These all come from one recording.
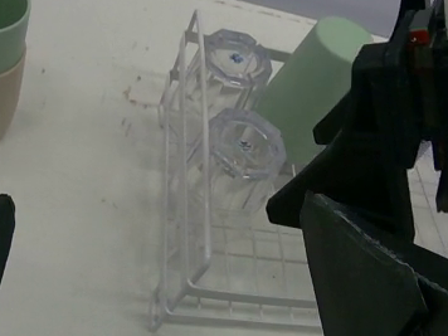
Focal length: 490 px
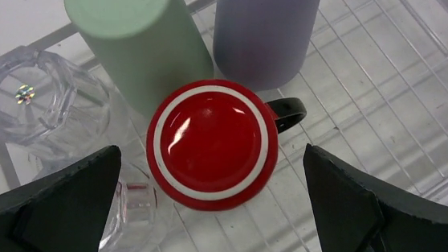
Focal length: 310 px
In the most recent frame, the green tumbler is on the left.
